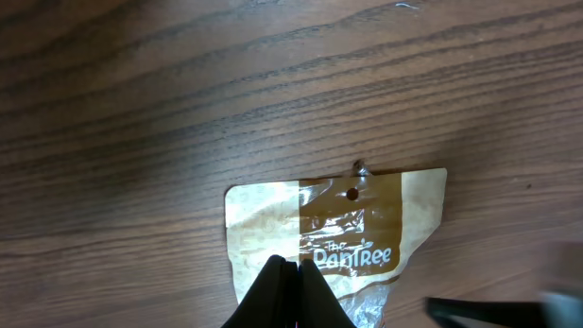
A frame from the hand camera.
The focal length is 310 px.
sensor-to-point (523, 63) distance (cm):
18
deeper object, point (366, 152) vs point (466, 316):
point (466, 316)
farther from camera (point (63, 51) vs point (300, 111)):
point (300, 111)
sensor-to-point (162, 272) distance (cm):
20
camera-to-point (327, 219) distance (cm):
20
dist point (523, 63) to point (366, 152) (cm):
11
